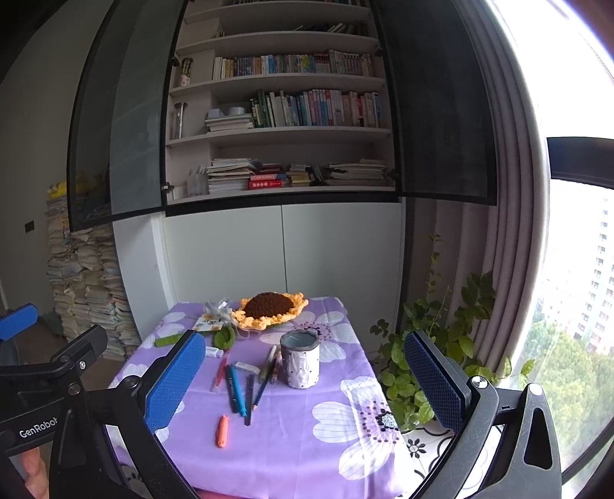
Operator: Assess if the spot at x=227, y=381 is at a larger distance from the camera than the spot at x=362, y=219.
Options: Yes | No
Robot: No
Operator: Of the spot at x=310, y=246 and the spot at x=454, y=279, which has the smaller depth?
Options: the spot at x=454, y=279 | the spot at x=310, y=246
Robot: the spot at x=454, y=279
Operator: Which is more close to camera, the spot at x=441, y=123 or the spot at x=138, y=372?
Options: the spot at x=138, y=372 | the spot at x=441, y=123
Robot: the spot at x=138, y=372
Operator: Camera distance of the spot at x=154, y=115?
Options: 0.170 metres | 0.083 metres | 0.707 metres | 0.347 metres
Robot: 0.707 metres
